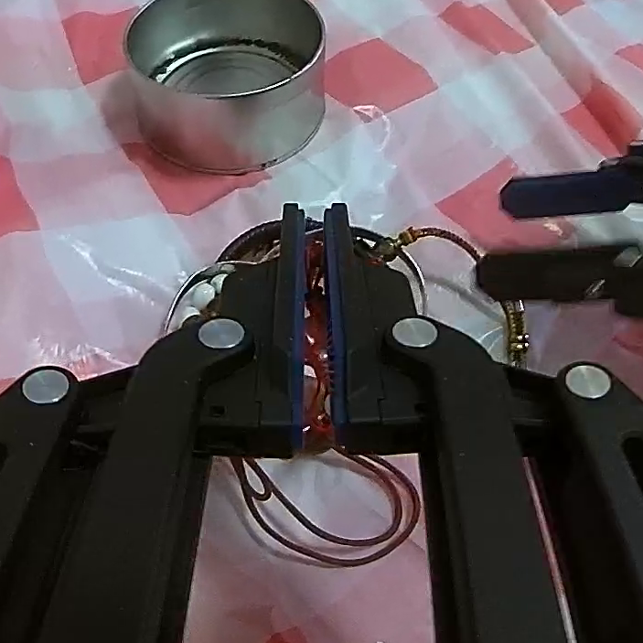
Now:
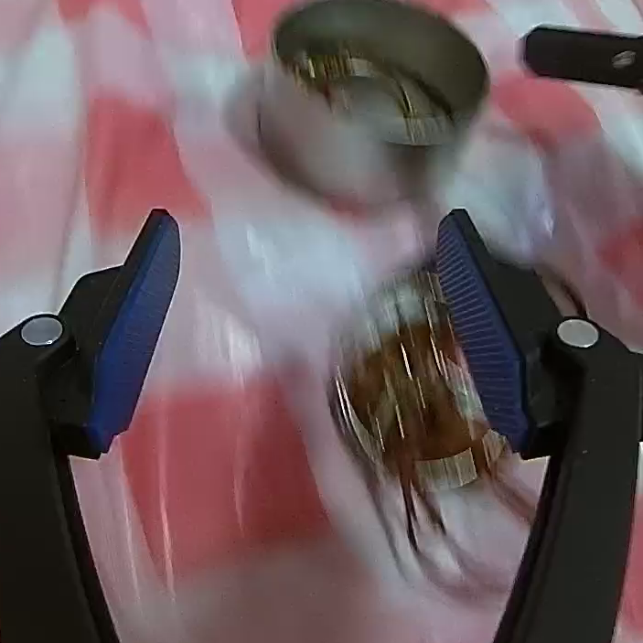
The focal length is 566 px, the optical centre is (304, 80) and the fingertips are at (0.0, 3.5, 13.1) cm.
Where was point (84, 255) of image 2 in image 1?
out of view
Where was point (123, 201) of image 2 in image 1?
out of view
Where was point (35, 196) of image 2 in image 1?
out of view
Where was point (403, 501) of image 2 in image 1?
[238, 467]
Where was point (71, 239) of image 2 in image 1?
out of view
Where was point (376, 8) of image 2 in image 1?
out of view
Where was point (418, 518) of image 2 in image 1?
[251, 481]
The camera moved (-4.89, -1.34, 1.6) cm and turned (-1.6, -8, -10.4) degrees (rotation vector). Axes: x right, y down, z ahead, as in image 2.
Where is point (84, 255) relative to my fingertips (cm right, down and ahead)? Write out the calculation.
Match in image 1: out of view, so can't triangulate
Depth by eye ≈ 15.1 cm
Right of the camera ≈ -6.4 cm
Down from the camera ≈ 5.1 cm
From the fingertips = (right, down, depth) - fingertips = (-6.4, 5.1, 15.1) - (0.0, 3.5, 13.1) = (-6.4, 1.6, 2.0) cm
Would the fingertips close on that exact spot? no
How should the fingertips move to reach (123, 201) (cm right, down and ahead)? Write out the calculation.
Match in image 1: out of view, so can't triangulate
Depth by eye ≈ 18.0 cm
Right of the camera ≈ -6.1 cm
Down from the camera ≈ 4.1 cm
From the fingertips = (right, down, depth) - fingertips = (-6.1, 4.1, 18.0) - (0.0, 3.5, 13.1) = (-6.1, 0.6, 4.9) cm
Would the fingertips close on that exact spot? no
